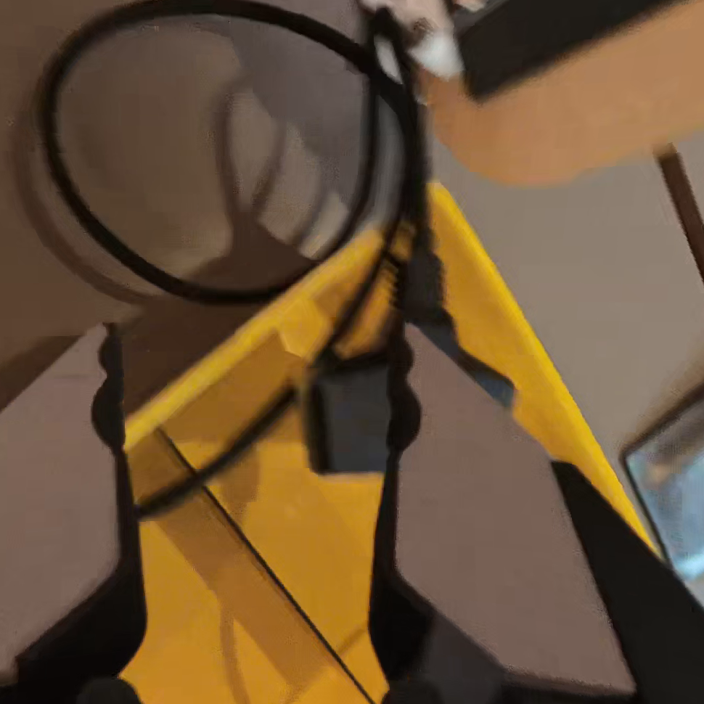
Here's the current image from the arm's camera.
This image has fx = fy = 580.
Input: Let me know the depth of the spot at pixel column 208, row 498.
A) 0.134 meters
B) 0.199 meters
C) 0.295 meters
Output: C
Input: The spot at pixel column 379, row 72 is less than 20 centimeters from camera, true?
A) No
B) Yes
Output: A
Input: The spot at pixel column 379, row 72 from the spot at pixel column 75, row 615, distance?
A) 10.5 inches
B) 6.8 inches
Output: A
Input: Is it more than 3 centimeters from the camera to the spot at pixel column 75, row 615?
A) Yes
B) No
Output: A
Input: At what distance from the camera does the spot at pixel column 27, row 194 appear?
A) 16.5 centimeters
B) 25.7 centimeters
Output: B
